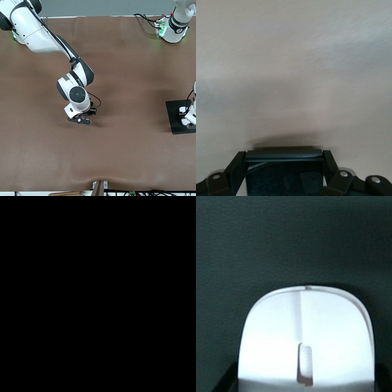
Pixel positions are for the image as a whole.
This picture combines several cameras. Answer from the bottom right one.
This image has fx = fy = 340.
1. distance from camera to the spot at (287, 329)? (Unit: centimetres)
13.8 cm
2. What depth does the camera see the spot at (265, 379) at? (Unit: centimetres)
13.9 cm
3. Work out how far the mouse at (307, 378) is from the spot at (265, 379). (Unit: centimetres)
1.7 cm
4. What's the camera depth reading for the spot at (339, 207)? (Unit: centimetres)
14.8 cm
